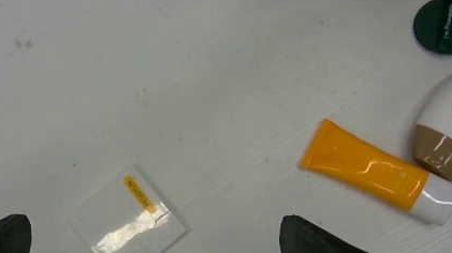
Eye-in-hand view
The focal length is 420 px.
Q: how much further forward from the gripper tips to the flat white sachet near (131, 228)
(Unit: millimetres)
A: 112 millimeters
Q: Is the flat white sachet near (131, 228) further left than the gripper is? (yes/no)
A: yes
